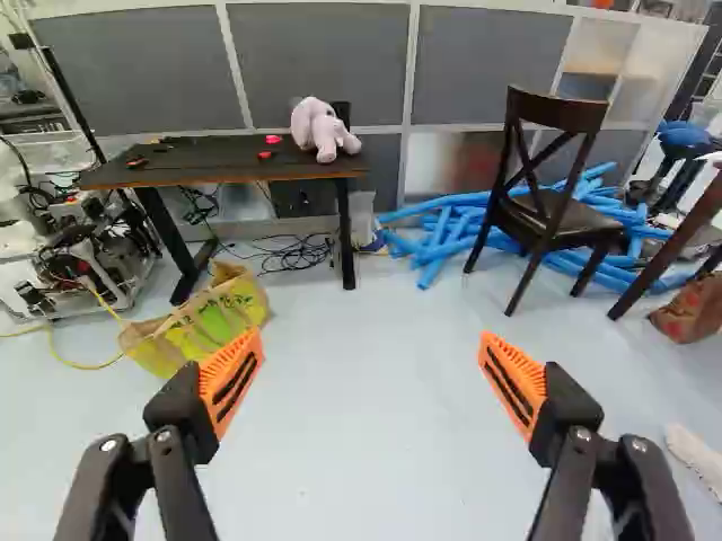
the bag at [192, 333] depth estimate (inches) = 39.1
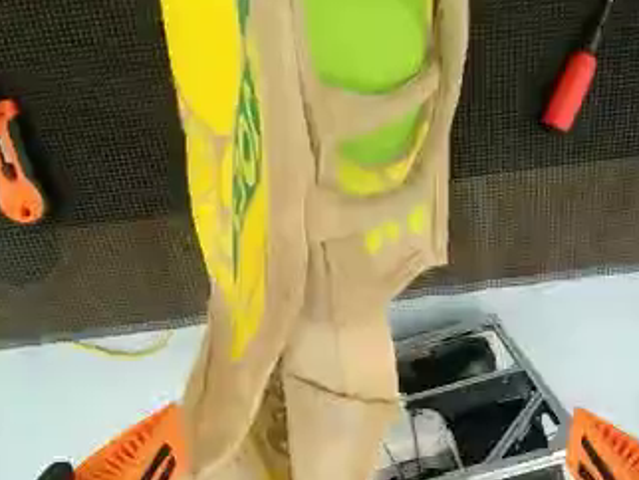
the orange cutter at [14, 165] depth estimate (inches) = 18.2
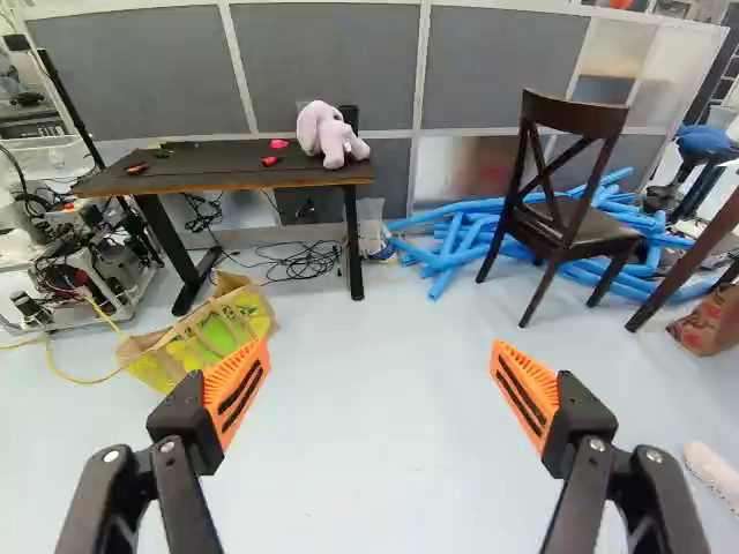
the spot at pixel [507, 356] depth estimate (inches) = 6.3
